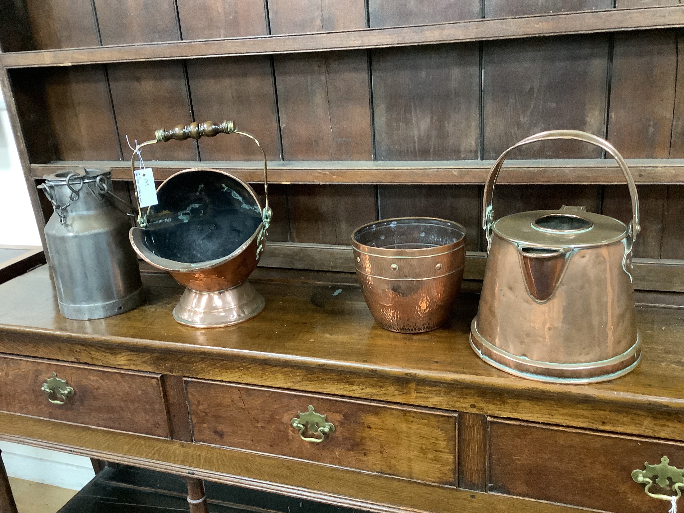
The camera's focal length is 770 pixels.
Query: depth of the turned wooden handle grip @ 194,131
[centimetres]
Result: approximately 168.0 cm
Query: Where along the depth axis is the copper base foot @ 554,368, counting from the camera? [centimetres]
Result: approximately 141.4 cm
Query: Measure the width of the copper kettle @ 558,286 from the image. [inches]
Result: approximately 10.8 in
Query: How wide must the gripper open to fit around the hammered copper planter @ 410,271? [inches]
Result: approximately 9.2 in
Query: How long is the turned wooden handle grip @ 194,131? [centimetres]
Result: approximately 17.5 cm
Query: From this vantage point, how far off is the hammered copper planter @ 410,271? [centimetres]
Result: approximately 153.4 cm
